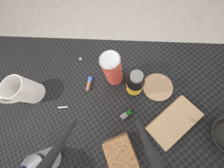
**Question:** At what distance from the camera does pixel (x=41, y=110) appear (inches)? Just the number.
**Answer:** 15.0

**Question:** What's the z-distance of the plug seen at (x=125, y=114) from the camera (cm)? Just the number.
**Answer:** 32.3

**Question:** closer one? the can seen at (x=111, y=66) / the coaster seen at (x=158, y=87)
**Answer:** can

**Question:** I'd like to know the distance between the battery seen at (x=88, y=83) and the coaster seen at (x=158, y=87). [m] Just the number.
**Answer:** 0.232

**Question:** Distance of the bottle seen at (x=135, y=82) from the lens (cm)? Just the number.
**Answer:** 24.5

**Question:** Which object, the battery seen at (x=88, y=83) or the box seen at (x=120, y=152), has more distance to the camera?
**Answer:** battery

